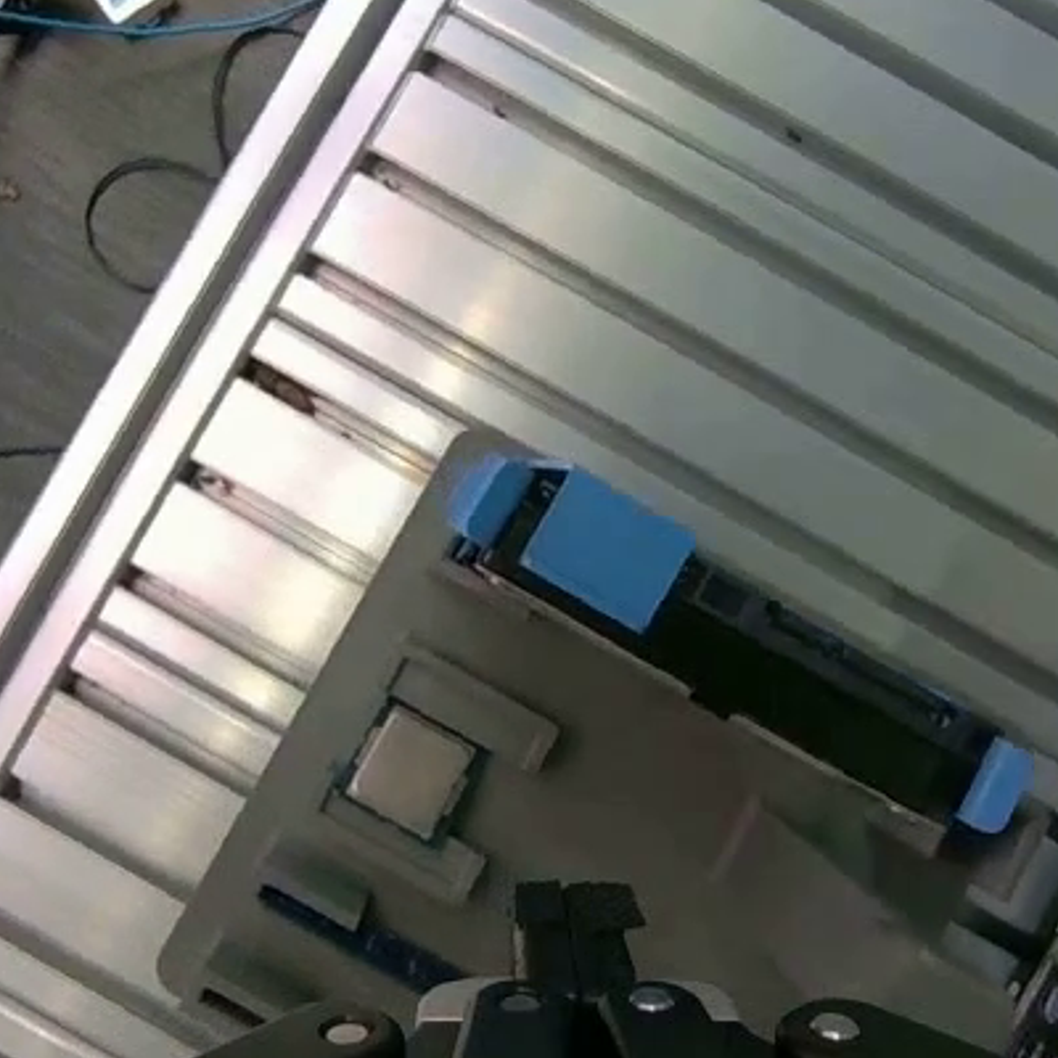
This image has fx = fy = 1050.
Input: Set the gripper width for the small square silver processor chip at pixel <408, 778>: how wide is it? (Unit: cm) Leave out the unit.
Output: 3.4
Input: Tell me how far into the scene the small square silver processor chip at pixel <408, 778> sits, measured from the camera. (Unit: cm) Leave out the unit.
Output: 32.8
